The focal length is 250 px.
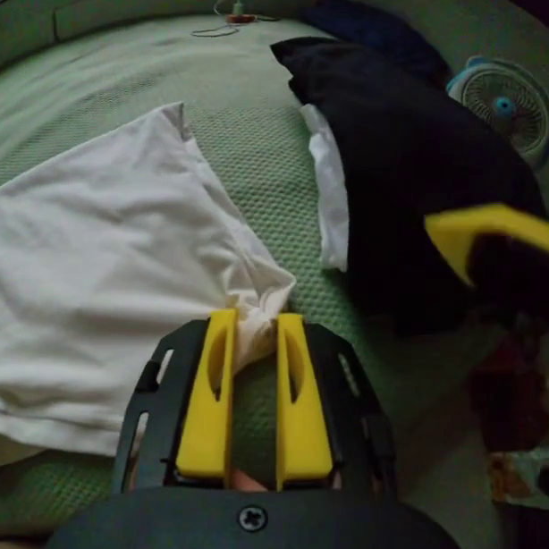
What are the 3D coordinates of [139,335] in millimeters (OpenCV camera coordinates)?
(-105, 44, 174)

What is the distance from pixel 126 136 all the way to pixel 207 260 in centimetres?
20.4

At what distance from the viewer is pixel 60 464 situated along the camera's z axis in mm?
115

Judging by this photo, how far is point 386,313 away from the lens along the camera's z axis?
216 millimetres

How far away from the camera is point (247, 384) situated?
176mm

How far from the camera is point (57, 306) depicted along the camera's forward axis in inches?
6.43

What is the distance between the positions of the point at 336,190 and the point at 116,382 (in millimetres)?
237

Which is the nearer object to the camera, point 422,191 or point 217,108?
point 422,191

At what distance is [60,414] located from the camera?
13.2 centimetres

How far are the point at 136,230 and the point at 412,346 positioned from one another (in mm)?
286

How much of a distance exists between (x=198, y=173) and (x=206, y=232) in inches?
2.68

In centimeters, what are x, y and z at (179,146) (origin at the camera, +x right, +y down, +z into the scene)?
(-9.8, -14.2, 24.5)

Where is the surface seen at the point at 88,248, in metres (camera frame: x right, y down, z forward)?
(-0.170, -0.033, 0.195)

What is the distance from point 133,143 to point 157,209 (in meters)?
0.116

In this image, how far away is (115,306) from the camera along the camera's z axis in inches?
6.86

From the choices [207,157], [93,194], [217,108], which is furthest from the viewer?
[217,108]

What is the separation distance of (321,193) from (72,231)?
241 millimetres

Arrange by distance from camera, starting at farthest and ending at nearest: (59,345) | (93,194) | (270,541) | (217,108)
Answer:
(217,108)
(93,194)
(59,345)
(270,541)

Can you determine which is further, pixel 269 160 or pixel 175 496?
pixel 269 160

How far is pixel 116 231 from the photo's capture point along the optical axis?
0.205 m

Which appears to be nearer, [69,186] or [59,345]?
[59,345]

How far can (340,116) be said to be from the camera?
20.3 centimetres

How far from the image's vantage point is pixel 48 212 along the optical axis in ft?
0.660
